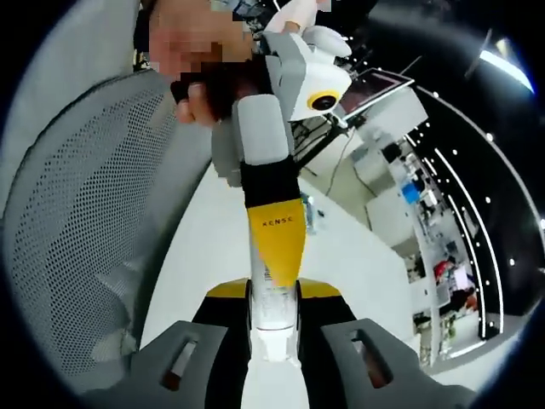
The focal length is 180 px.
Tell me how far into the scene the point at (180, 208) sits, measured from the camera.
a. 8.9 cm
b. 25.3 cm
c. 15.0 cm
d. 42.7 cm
b.
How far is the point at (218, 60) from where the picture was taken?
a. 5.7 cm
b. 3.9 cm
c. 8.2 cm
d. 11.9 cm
c.
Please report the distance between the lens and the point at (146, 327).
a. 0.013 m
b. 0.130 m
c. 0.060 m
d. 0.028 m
b.
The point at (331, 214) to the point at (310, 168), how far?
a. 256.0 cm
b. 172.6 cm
b.
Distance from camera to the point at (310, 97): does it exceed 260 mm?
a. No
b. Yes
a.
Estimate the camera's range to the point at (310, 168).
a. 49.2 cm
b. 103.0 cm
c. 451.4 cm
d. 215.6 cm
d.
